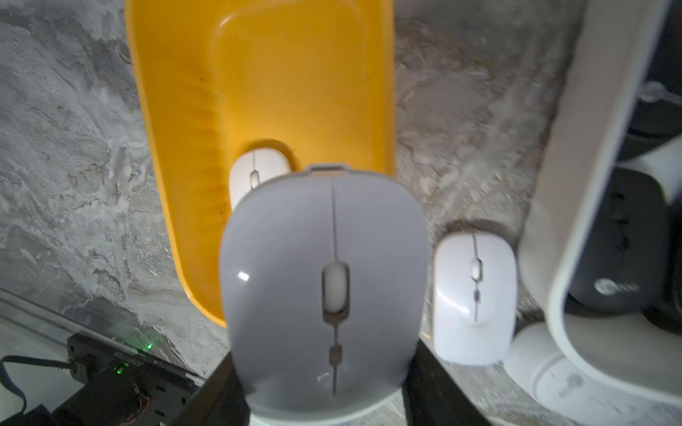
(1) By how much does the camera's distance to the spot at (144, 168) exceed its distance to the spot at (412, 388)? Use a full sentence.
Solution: From the viewpoint, the spot at (144, 168) is farther than the spot at (412, 388) by approximately 0.164 m.
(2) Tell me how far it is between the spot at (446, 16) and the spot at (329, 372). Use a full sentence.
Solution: Measured in 3D, the distance from the spot at (446, 16) to the spot at (329, 372) is 0.218 m.
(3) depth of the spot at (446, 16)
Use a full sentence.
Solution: The spot at (446, 16) has a depth from the camera of 0.172 m.
